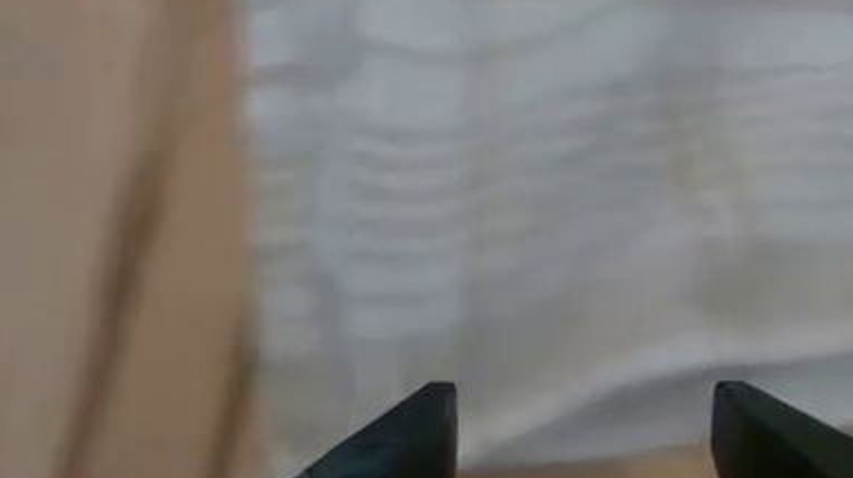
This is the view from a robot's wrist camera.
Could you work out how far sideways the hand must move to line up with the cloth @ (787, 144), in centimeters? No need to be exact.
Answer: right 6 centimetres
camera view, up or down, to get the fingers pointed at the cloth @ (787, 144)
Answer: up
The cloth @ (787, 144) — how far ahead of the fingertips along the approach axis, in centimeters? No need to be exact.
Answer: 10 centimetres
